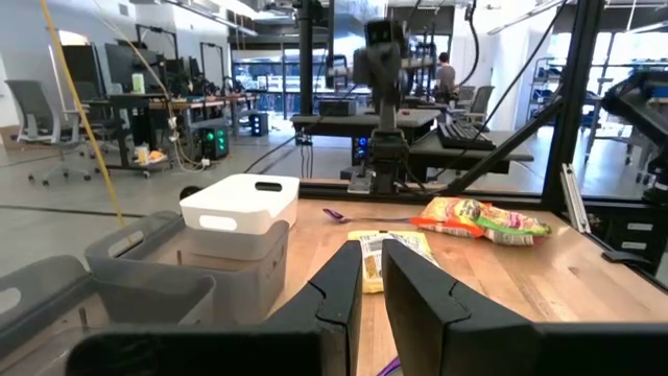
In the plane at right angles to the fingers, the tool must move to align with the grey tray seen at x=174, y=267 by 0.163 metres to the left and 0.121 metres down.
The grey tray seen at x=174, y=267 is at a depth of 0.317 metres.
